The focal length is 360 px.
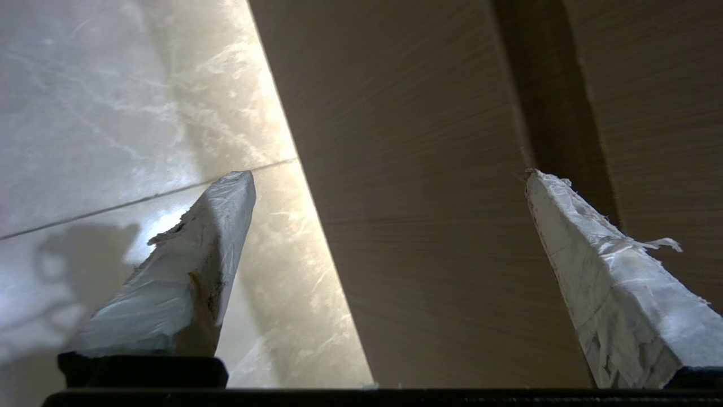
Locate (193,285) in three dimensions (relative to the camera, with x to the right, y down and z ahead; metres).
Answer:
(-0.036, 0.017, 0.077)

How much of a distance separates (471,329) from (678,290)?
0.603 ft

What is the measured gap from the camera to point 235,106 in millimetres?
567

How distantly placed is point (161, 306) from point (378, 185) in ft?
0.725

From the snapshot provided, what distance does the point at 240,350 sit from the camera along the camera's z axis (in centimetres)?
53.7

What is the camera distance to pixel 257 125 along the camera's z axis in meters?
0.583

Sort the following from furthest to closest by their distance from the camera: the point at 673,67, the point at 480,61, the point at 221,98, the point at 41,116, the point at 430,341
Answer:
the point at 221,98 → the point at 41,116 → the point at 430,341 → the point at 480,61 → the point at 673,67

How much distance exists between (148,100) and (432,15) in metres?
0.464

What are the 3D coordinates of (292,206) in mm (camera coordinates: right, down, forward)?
(-119, -1, 602)

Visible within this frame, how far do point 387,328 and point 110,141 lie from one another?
0.432 m

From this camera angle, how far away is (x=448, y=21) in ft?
0.602

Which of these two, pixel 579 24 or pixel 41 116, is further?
pixel 41 116

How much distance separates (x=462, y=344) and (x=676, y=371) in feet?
0.686

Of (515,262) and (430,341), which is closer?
(515,262)

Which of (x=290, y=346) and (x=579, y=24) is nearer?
(x=579, y=24)

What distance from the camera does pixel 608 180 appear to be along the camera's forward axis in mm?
149

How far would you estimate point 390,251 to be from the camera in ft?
0.982

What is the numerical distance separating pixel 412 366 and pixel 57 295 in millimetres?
429

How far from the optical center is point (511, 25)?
16.0cm

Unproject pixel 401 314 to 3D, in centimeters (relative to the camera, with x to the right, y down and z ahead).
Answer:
(3.2, 9.3, 31.5)

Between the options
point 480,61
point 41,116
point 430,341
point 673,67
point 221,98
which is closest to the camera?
point 673,67

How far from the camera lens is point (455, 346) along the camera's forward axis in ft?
0.874

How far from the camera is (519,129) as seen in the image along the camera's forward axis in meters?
0.171
